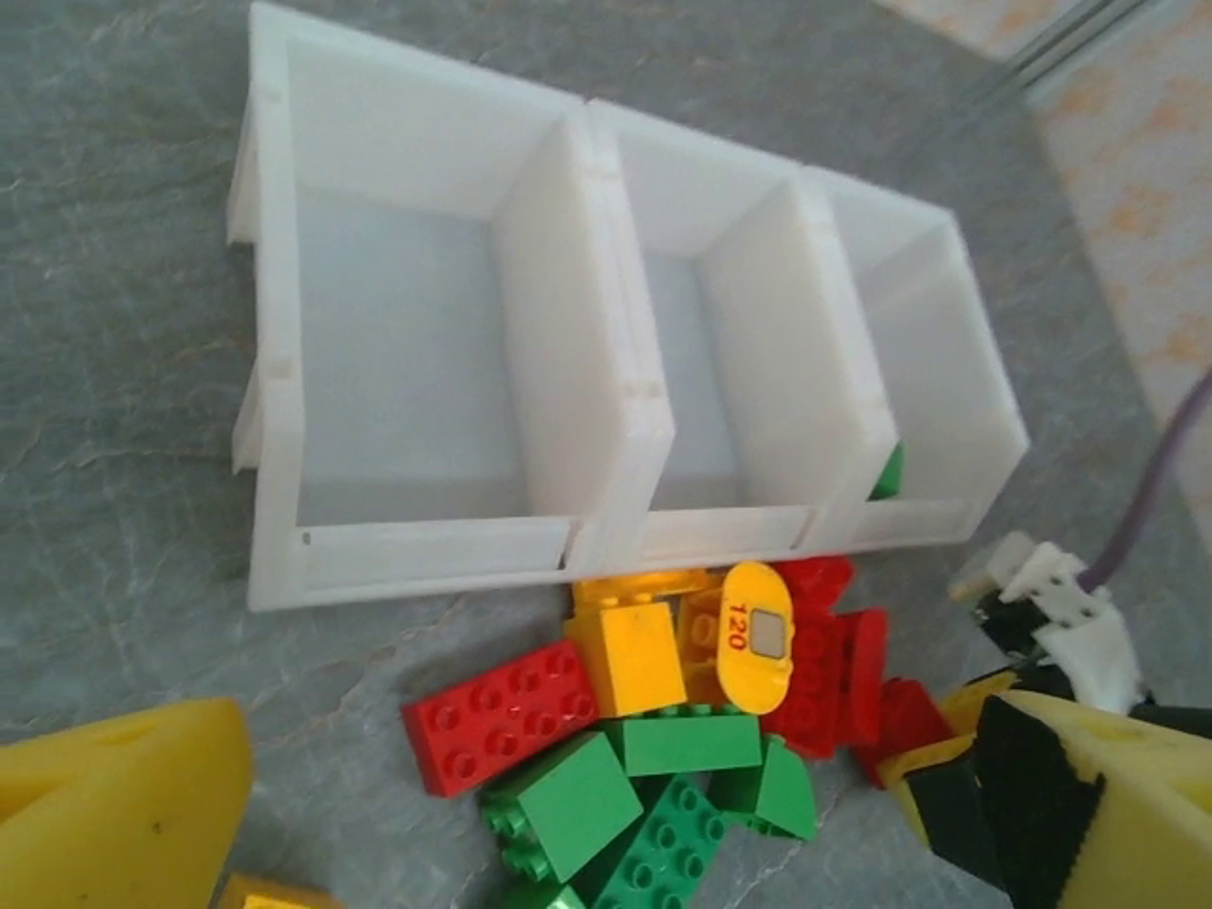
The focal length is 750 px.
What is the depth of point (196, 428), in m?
0.254
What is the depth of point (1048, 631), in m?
0.271
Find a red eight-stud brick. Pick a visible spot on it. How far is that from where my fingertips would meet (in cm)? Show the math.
Where the fingertips would meet: at (606, 732), depth ≈ 9.4 cm
Red eight-stud brick: at (502, 711), depth ≈ 25.7 cm
Forward = object depth - fingertip depth = 25.7 - 9.4 = 16.3 cm
Right of the fingertips ≈ -3.4 cm
Down from the fingertips ≈ 5.3 cm
Straight-line distance = sqrt(forward^2 + right^2 + down^2) = sqrt(16.3^2 + (-3.4)^2 + 5.3^2) = 17.5 cm
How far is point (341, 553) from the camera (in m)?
0.223
